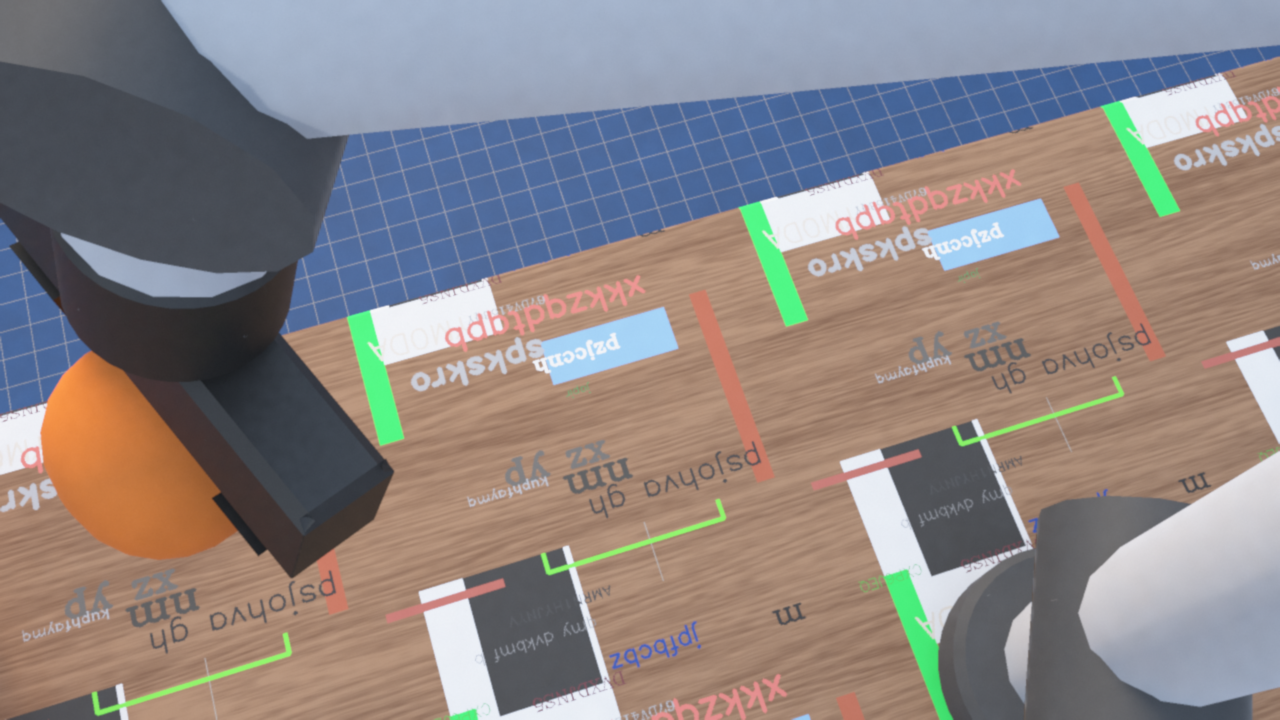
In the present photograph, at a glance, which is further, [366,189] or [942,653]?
[366,189]

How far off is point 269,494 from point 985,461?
1.200ft

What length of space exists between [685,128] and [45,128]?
4.344 ft

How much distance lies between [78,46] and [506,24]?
7.7cm

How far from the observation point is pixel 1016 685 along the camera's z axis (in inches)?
20.36

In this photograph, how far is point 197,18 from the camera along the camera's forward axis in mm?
207

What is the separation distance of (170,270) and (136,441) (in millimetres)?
133

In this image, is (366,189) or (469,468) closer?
(469,468)

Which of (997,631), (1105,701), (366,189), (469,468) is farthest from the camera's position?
(366,189)

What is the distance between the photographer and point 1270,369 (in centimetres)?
61.2

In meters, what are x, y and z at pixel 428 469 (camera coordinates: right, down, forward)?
(-0.098, 0.051, 0.587)

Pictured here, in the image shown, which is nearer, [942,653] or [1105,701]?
[1105,701]

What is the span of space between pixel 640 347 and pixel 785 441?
8.3cm

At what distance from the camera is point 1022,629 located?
51.0 cm

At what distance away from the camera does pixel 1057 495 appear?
1.927 feet

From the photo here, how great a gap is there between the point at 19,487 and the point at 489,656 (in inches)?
9.14

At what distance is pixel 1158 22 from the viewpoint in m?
0.14

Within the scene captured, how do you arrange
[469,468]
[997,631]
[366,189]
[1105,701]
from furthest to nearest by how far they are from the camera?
[366,189] → [469,468] → [997,631] → [1105,701]

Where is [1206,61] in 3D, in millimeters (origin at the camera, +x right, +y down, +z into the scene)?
(701, -369, 1561)

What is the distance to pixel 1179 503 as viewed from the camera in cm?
44.2

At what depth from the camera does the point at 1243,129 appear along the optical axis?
0.66 metres

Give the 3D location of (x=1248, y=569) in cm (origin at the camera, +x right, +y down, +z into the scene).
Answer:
(15.6, 5.4, 32.4)

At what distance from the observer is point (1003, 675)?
0.52 metres
